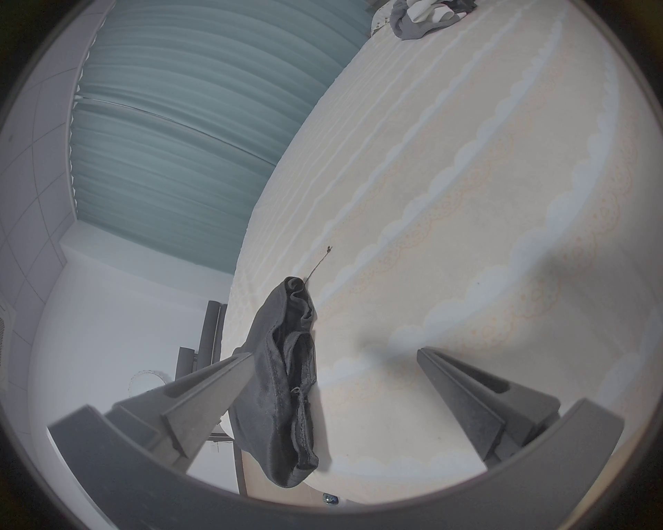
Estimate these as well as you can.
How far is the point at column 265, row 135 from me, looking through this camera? 47.6 in
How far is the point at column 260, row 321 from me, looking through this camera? 8.8 in
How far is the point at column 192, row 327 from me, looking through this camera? 66.9 in
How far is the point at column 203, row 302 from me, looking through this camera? 74.3 in
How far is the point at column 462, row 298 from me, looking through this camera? 3.2 in
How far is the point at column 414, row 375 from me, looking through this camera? 3.5 in
